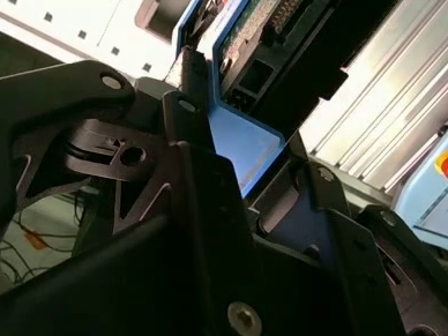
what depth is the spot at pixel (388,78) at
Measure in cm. 53.4 centimeters.
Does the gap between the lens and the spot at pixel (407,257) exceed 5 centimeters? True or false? True.
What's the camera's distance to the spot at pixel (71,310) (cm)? 6.4 centimeters.
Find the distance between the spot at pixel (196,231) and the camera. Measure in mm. 81 millimeters.
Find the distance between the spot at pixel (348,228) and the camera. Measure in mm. 108 millimeters.
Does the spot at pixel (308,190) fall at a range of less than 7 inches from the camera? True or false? True.
